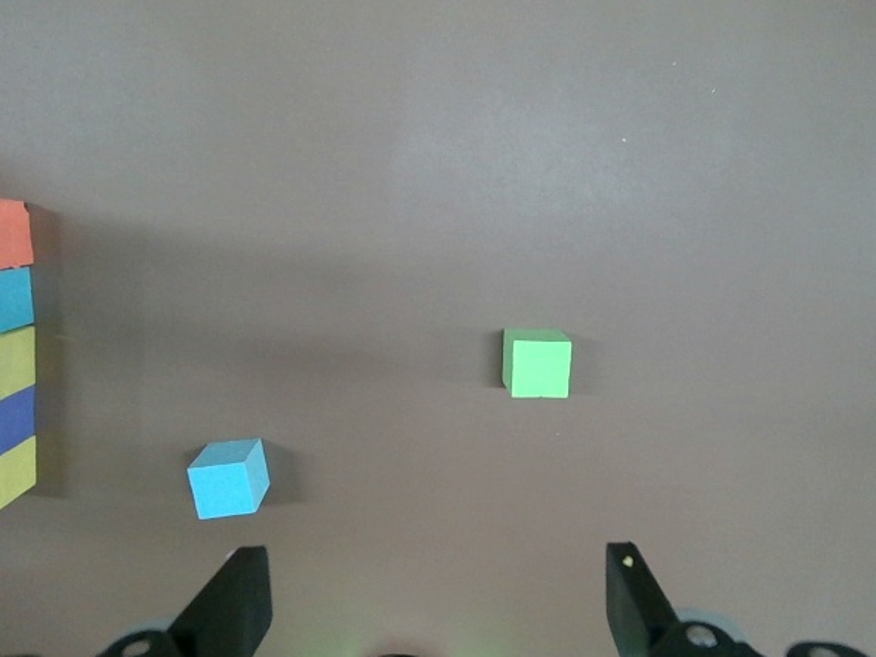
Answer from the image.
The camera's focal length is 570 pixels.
(1) Is the green cube within a radius of 600 millimetres around the gripper fingertips?
Options: No | Yes
Solution: Yes
